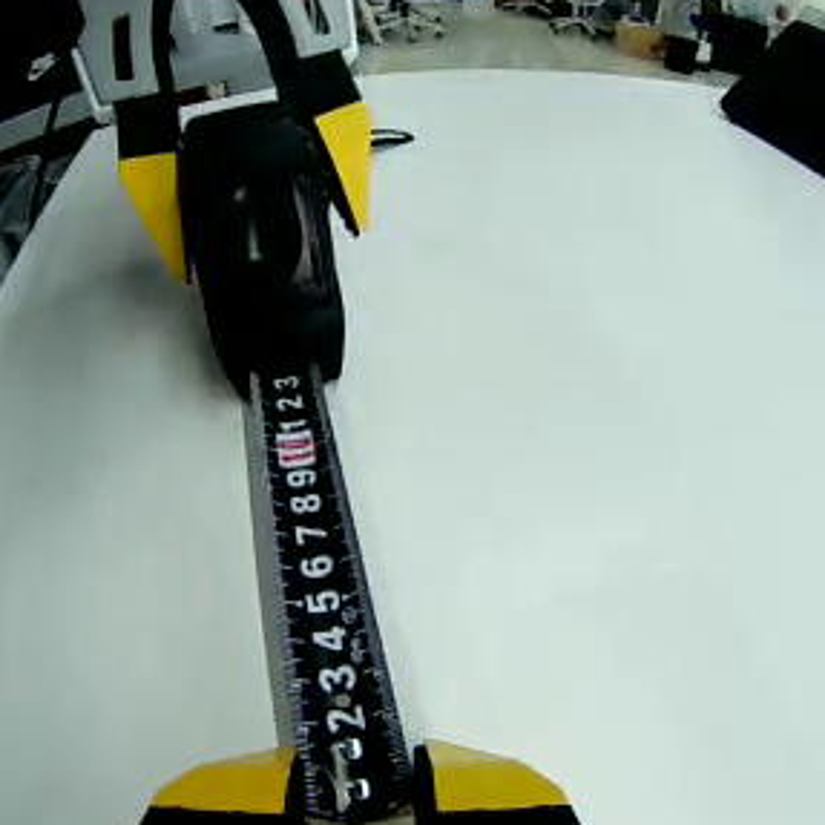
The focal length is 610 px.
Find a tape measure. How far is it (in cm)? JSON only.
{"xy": [334, 699], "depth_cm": 12.8}
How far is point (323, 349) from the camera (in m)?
0.19
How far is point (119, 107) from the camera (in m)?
0.17
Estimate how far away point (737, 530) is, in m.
0.16
